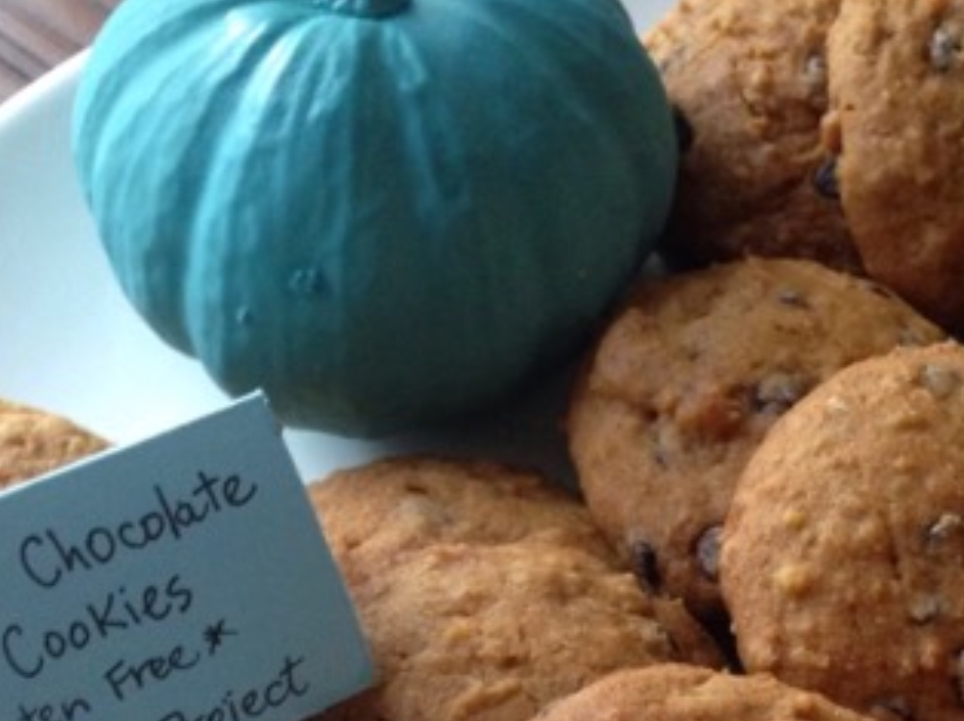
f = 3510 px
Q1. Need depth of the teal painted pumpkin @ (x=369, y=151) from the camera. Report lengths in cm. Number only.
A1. 47.7

